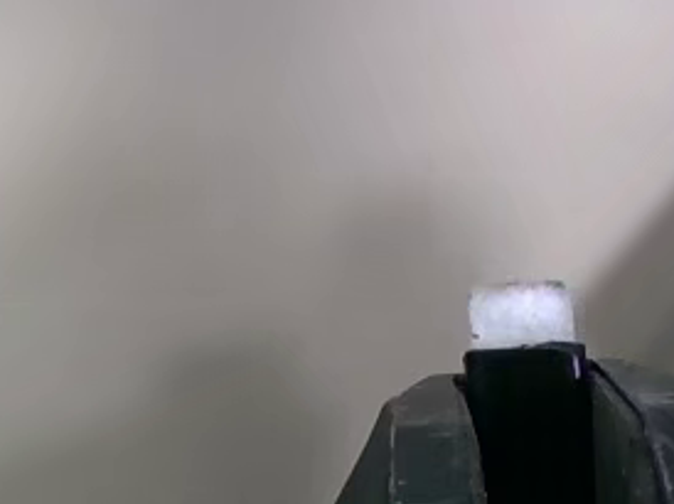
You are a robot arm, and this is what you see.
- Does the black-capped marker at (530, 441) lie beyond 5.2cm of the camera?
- Yes.
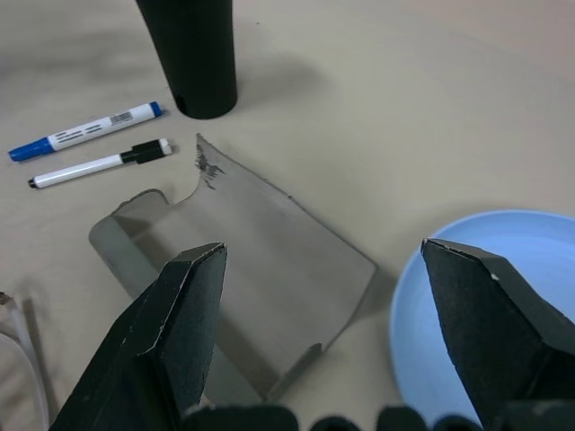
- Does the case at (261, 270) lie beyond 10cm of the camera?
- Yes.
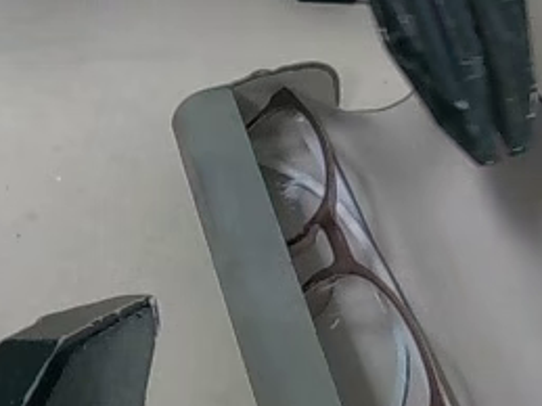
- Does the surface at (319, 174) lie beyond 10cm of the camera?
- Yes.
